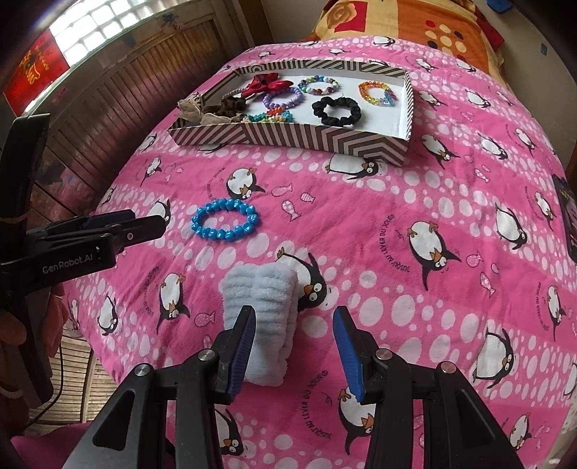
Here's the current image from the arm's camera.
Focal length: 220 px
Could you tell me how far apart pixel (225, 295) and pixel (125, 358) really are? Answer in centimetres. Just the number.
Answer: 15.9
Estimate how far from the lens pixel (365, 333) is. Answer in centimetres. Just the number.
Answer: 9.3
Give me the depth of pixel (232, 338). Answer in centimetres. Just the number.
Answer: 9.1
Which is further off, pixel (125, 358) or pixel (225, 295)?
Answer: pixel (125, 358)
In this picture, how far from the camera is pixel (478, 200)? Answer in centimetres. Just the number.
Answer: 16.6
Estimate depth: pixel (135, 362). Answer in centimetres. Just the number.
Answer: 16.7
Camera-to-pixel (145, 296) range? Answer in centimetres. Just the number.
Answer: 19.6
Find the distance between pixel (135, 362) and pixel (478, 200). Answer in centimetres. Just the number.
Answer: 39.3
